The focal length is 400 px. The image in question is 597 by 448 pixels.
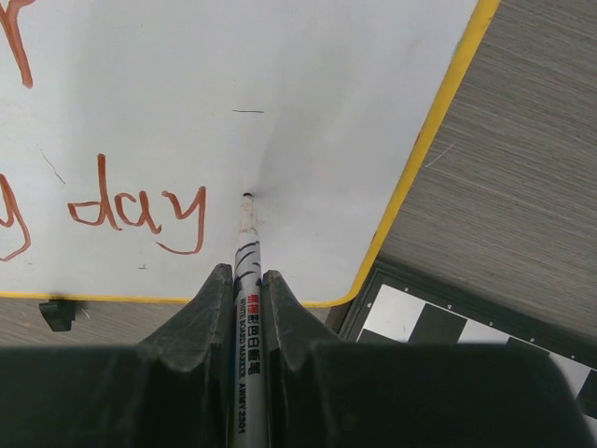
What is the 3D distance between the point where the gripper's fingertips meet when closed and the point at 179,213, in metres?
0.067

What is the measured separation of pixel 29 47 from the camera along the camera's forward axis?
0.123 m

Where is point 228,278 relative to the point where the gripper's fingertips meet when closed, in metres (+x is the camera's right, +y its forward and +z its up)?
(-0.004, -0.021, 0.002)

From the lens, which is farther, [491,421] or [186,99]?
[186,99]

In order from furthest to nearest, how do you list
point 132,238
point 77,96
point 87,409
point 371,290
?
1. point 371,290
2. point 132,238
3. point 77,96
4. point 87,409

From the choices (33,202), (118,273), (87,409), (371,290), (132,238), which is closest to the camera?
(87,409)

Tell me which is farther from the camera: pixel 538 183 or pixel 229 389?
pixel 538 183

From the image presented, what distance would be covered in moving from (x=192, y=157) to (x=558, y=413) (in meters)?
0.153

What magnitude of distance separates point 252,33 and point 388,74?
0.047 metres

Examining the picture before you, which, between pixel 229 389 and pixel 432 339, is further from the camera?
pixel 432 339

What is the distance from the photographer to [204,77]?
13.6cm

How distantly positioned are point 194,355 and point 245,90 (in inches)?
3.93

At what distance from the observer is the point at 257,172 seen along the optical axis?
174 mm

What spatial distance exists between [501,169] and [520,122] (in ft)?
0.119

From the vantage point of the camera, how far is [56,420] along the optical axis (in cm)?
2.9

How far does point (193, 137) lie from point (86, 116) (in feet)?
0.135

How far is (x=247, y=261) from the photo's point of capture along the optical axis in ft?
0.453

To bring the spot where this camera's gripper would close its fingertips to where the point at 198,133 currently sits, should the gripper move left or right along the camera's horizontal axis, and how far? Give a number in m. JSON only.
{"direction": "left", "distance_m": 0.021}

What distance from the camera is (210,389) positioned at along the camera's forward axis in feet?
0.224

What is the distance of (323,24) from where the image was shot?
0.124 metres

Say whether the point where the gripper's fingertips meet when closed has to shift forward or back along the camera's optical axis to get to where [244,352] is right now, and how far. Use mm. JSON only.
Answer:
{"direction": "back", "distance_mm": 48}

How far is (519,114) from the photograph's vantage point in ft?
1.037

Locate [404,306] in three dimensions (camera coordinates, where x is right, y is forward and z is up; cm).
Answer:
(7.7, 30.7, -6.1)

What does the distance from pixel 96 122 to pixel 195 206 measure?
0.195ft

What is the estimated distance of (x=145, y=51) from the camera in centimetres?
12.7

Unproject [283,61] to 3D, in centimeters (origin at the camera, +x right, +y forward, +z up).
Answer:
(-0.5, 13.3, 5.3)

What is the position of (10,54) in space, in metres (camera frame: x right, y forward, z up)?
(-0.096, 0.125, 0.057)
